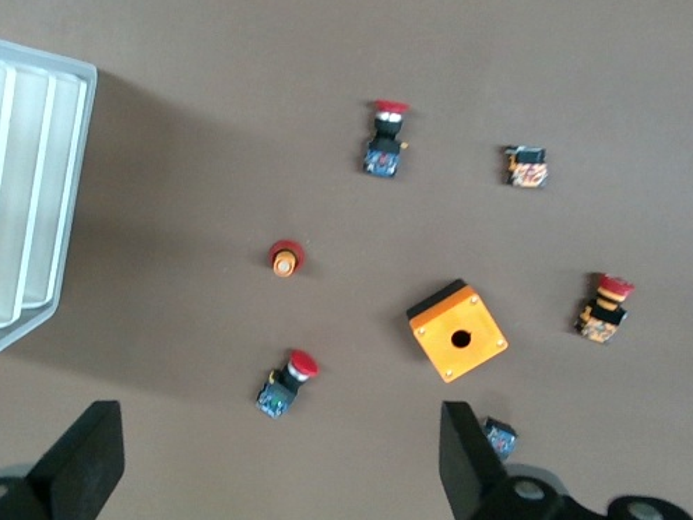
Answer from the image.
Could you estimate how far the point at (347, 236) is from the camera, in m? I'd estimate 0.617 m.
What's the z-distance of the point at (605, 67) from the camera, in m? Close to 0.584 m.
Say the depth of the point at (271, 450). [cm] Roughly 67.9 cm.
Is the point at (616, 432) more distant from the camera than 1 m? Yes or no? no
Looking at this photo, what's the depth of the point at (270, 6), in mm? About 554 mm.
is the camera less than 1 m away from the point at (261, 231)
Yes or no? yes
